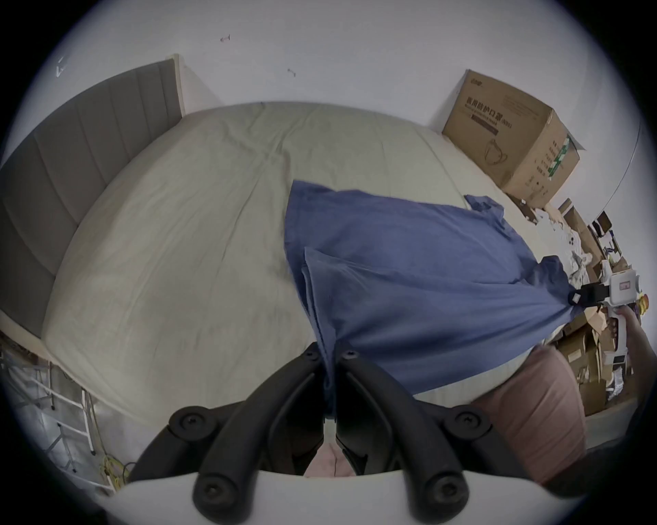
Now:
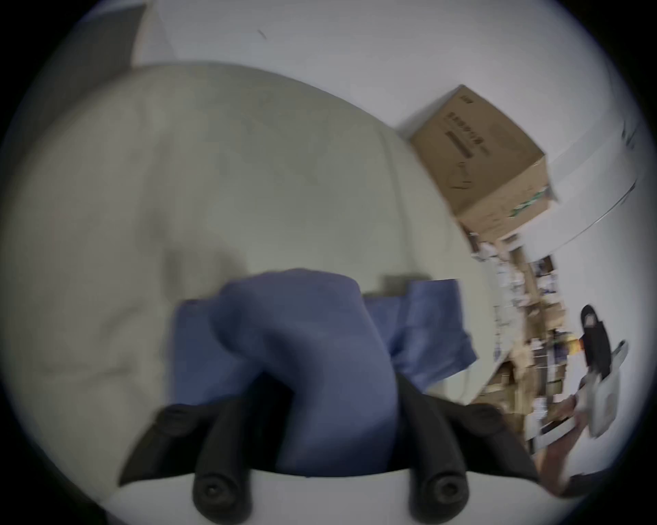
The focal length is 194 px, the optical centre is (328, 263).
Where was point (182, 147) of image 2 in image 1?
[293, 166]
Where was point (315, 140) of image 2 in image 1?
[375, 151]
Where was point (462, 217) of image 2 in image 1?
[507, 188]
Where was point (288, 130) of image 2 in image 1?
[354, 147]
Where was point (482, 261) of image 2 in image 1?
[536, 223]
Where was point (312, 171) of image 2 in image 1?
[382, 171]
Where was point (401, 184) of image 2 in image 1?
[446, 170]
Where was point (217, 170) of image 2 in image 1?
[325, 177]
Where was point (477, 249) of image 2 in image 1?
[530, 215]
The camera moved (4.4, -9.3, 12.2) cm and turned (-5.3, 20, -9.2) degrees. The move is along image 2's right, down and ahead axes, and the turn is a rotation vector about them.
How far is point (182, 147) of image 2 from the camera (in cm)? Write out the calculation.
Match in image 1: (293, 166)
Lens distortion: too large to triangulate
Depth ≈ 18.6 cm
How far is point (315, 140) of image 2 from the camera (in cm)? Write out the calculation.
Match in image 1: (375, 151)
Lens distortion: too large to triangulate
Depth ≈ 34.9 cm
